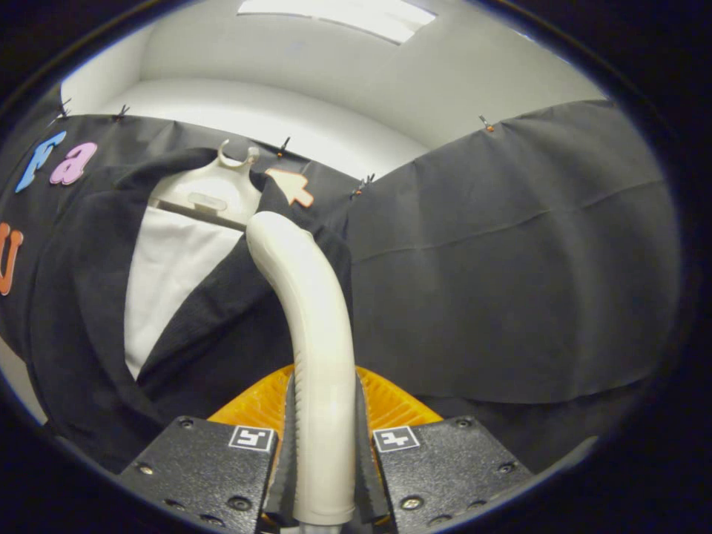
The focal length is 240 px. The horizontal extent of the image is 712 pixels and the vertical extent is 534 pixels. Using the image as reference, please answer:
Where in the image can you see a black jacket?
(79, 311)

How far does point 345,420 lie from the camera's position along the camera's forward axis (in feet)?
0.279

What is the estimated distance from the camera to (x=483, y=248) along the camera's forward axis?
0.403m

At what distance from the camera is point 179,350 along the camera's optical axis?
13.4 centimetres

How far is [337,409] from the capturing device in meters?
0.089

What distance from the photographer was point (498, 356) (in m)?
0.314

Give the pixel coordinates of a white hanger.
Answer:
(213, 193)

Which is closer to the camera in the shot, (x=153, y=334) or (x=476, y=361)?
(x=153, y=334)

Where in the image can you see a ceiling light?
(339, 15)

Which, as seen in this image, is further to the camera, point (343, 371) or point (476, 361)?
point (476, 361)

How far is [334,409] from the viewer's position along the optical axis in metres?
0.088

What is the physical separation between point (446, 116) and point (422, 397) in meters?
2.133

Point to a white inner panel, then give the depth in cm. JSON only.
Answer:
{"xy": [168, 282], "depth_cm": 15.7}

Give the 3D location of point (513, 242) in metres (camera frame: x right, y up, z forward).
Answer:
(0.283, 0.050, 0.355)

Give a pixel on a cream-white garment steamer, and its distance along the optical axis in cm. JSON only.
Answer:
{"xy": [313, 326], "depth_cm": 11.1}

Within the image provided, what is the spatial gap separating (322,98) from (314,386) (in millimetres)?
2085

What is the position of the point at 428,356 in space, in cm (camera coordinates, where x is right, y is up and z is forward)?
(14.2, -19.3, 41.2)

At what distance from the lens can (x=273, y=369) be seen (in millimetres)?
184

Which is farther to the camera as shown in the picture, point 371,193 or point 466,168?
point 371,193

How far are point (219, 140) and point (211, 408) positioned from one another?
3.019ft

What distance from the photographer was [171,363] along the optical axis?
12.9 cm

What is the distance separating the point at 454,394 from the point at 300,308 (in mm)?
390
